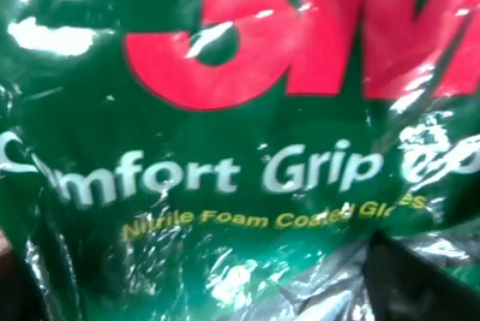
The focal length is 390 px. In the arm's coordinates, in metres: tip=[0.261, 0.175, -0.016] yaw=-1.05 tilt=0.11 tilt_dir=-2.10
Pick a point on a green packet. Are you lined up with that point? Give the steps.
Green packet: pixel (247, 77)
Going straight down, the gripper lands at: (206, 251)
Gap right in the image ≈ 0.008 m
Gap up in the image ≈ 0.047 m
Image right, in the arm's axes = (cos(yaw), sin(yaw)) = (cos(-1.05), sin(-1.05)) = (0.498, -0.867)
Image up, in the arm's axes = (-sin(yaw), cos(yaw)) = (0.867, 0.498)
Move = gap right × image right + gap up × image up = 0.008 × (0.498, -0.867) + 0.047 × (0.867, 0.498) = (0.045, 0.016) m
Target = tip + move = (0.261, 0.175) + (0.045, 0.016) = (0.306, 0.191) m
Distance to move = √(0.045² + 0.016²) = 0.048 m
Lined up (within 0.02 m)? 0.048 ≥ 0.02, so no
